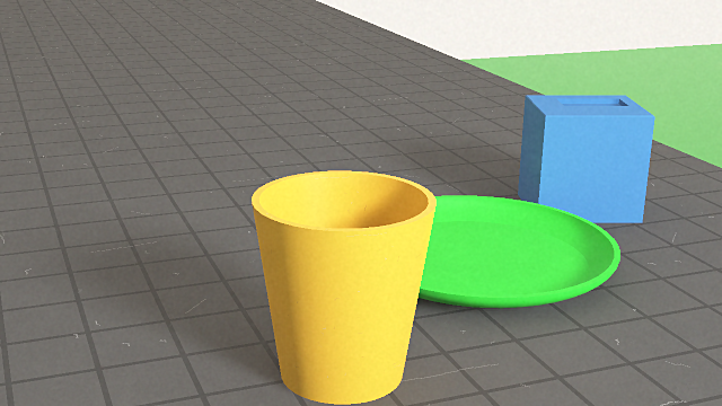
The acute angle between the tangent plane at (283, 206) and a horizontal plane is 82°.
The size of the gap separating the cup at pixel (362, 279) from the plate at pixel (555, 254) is 3.8 cm.
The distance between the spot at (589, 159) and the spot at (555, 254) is 7.5 cm.
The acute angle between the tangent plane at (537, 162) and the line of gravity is 1°.
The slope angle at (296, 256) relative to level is 82°.
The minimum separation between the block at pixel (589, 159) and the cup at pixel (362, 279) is 18.0 cm.
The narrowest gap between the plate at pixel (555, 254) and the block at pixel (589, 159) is 0.6 cm.
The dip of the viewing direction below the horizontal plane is 19°.
